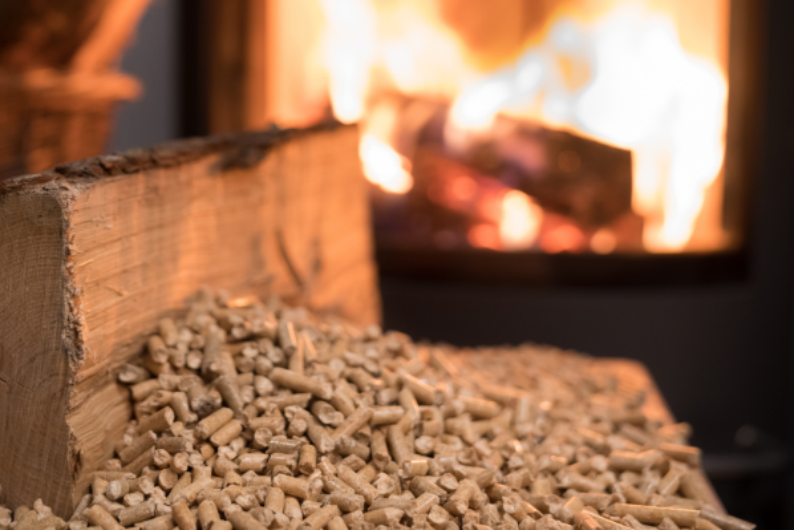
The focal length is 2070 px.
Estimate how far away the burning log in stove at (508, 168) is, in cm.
98.3
